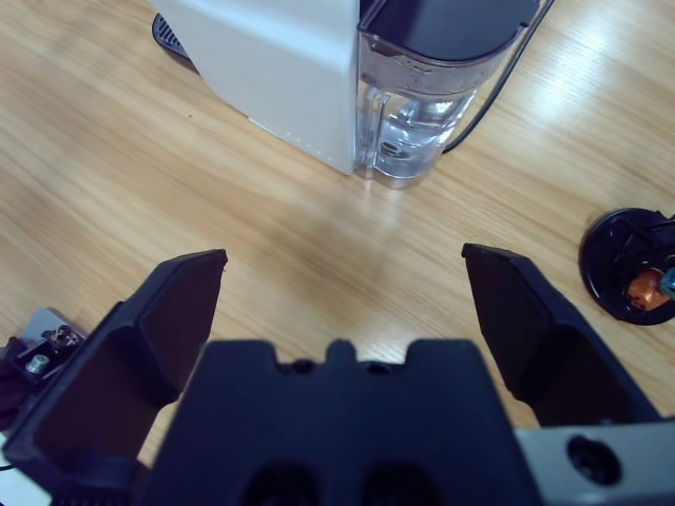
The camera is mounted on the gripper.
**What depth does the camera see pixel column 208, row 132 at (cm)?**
32.8 centimeters

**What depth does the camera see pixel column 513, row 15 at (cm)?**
15.0 centimeters

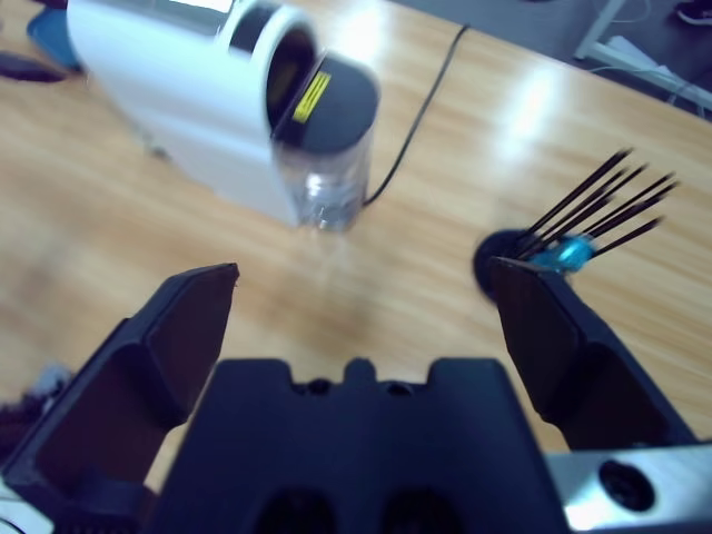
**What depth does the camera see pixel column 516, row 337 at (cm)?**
10.6 centimeters

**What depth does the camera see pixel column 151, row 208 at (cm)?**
44.0 centimeters

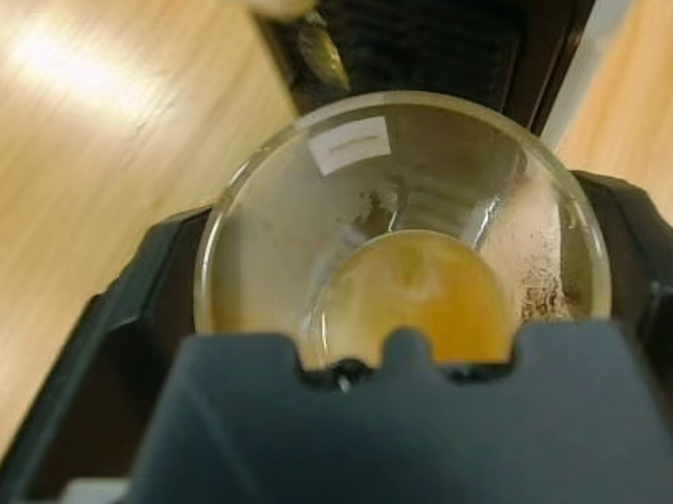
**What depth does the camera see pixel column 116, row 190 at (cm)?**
23.1 centimeters

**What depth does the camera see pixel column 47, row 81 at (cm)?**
25.5 centimeters

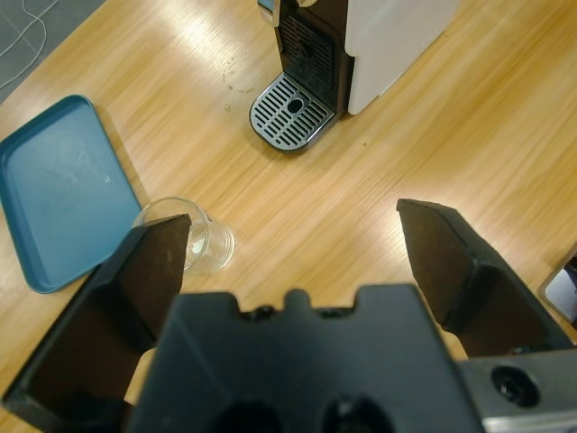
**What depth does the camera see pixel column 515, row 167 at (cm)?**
29.6 centimeters

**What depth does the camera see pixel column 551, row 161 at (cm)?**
29.2 centimeters

